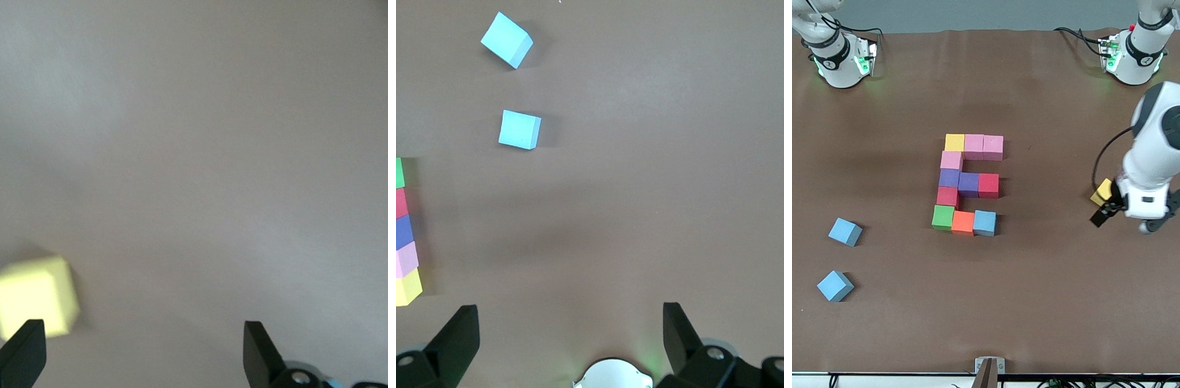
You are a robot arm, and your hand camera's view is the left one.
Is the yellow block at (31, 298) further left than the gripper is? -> Yes
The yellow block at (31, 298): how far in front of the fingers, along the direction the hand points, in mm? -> Around 160 mm to go.
